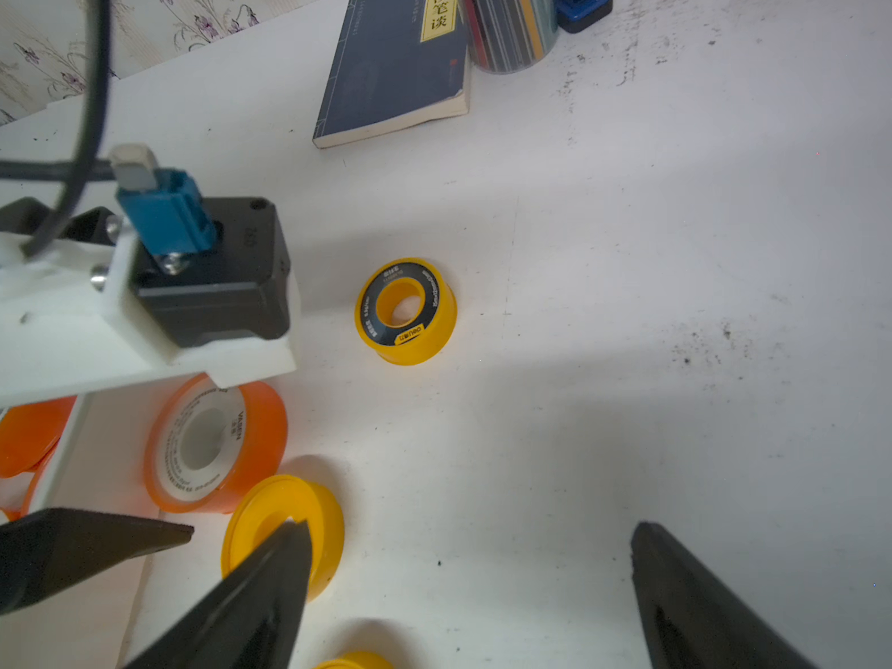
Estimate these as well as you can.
If you crop this photo a little at a time from the bottom edge, which of the blue book @ column 393, row 69 or the dark-labelled yellow roll @ column 406, row 310 gets cut off first?
[a] the dark-labelled yellow roll [b] the blue book
[a] the dark-labelled yellow roll
Starting a slow upward pan at the bottom of the picture, which would a viewer see before the other: the dark-labelled yellow roll @ column 406, row 310 or the blue book @ column 393, row 69?
[a] the dark-labelled yellow roll [b] the blue book
[a] the dark-labelled yellow roll
